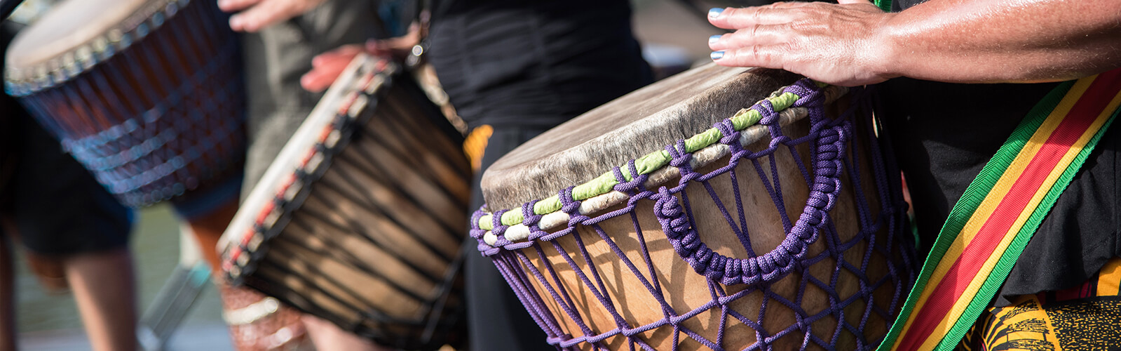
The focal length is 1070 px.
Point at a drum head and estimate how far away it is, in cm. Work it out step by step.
Pixel: (626, 131)
Edge pixels: (484, 189), (791, 73)
Span in pixels = √((791 - 484)² + (189 - 73)²) = 328 px
Actual span ≈ 28.7 cm
Depth = focal length × actual span / span in pixels = 1070 × 28.7 / 328 = 93.6 cm
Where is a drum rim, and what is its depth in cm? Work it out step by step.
Pixel: (649, 167)
Edge pixels: (481, 241), (847, 90)
Span in pixels = √((847 - 481)² + (241 - 90)²) = 396 px
Actual span ≈ 33.5 cm
Depth = focal length × actual span / span in pixels = 1070 × 33.5 / 396 = 90.5 cm
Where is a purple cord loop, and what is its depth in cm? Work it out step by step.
Pixel: (795, 236)
Edge pixels: (681, 256), (842, 168)
Span in pixels = √((842 - 681)² + (256 - 168)²) = 183 px
Actual span ≈ 15.7 cm
Depth = focal length × actual span / span in pixels = 1070 × 15.7 / 183 = 91.8 cm
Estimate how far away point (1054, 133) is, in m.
0.882
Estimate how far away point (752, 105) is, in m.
0.916
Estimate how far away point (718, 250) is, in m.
0.929
